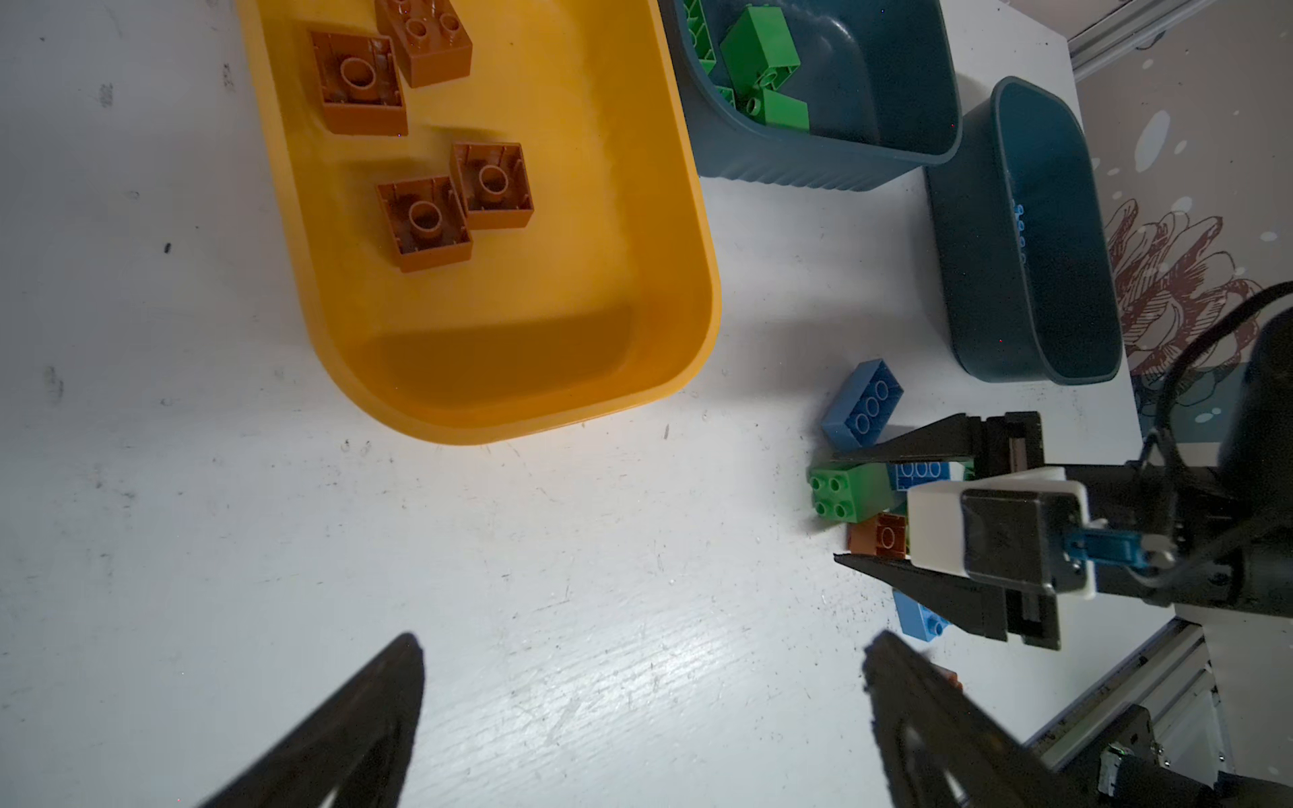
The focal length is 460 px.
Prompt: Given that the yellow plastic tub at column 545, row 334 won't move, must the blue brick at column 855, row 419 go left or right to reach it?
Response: Left

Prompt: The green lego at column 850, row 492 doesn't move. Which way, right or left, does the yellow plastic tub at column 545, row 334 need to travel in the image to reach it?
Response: Right

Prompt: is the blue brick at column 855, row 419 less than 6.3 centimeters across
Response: Yes

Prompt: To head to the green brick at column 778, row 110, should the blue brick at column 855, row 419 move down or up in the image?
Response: Up

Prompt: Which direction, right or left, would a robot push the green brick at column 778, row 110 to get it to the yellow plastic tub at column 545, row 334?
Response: Left

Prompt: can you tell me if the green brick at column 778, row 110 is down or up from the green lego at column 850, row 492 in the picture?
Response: Up

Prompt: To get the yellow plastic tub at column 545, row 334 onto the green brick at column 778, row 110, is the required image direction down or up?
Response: Up

